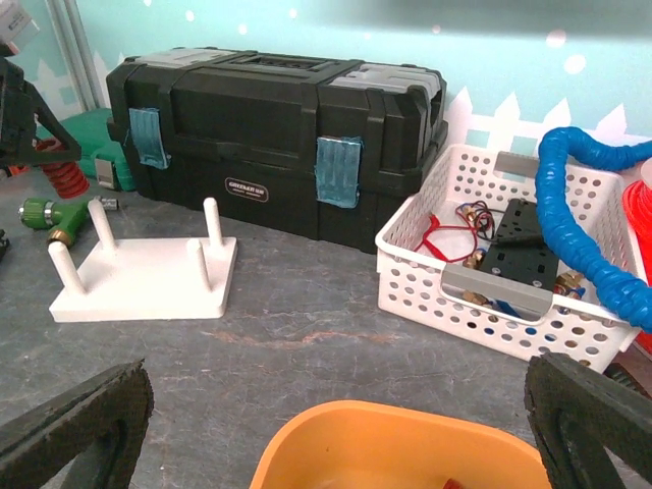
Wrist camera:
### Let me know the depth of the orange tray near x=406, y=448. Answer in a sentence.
Measured from the camera, the orange tray near x=406, y=448 is 231 millimeters away.

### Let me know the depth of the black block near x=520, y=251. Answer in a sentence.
Measured from the camera, the black block near x=520, y=251 is 414 millimeters away.

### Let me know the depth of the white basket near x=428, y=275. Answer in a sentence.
Measured from the camera, the white basket near x=428, y=275 is 327 millimeters away.

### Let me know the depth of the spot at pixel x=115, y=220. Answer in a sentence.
Measured from the camera, the spot at pixel x=115, y=220 is 513 millimeters away.

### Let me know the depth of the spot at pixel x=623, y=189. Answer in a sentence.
Measured from the camera, the spot at pixel x=623, y=189 is 405 millimeters away.

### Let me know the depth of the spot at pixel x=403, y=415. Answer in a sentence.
Measured from the camera, the spot at pixel x=403, y=415 is 221 millimeters away.

